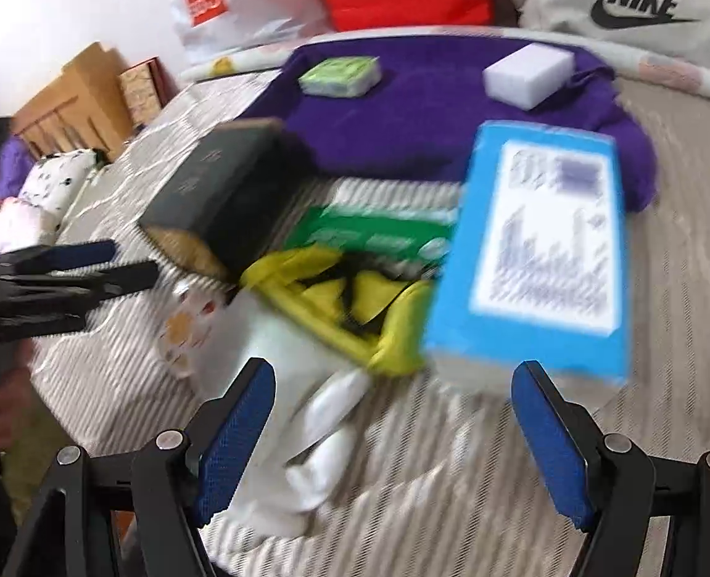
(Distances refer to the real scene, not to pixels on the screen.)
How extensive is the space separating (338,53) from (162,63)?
64.0 centimetres

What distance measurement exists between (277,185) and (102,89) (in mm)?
894

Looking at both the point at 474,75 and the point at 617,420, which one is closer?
the point at 617,420

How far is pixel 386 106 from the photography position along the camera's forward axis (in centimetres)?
34.1

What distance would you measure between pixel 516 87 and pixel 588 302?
0.735 feet

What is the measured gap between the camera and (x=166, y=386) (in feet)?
0.797

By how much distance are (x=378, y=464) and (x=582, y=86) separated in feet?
1.121

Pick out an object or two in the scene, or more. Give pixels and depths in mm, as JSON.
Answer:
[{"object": "purple cloth", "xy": [424, 117], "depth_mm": 316}, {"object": "blue box", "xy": [541, 253], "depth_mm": 155}, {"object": "yellow bag", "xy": [350, 302], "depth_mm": 200}, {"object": "fruit-print tissue pack", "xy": [183, 333], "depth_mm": 252}, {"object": "green sponge pack", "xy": [340, 75], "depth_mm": 346}, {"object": "green box", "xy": [380, 228], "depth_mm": 262}]

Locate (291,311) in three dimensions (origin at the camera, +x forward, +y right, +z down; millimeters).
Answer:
(192, -32, 12)

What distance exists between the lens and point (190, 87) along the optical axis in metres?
0.538

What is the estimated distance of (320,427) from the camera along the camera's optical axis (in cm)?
18.1

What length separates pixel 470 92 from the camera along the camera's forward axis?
0.321 metres

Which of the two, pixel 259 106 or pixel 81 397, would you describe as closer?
pixel 81 397

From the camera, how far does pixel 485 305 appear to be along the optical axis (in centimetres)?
15.0

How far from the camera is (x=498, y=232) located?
0.547ft

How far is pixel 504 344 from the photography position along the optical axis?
140 mm

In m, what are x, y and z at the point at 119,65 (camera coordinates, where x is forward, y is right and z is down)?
(0.759, -0.668, -0.586)

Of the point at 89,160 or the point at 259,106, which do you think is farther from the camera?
the point at 89,160
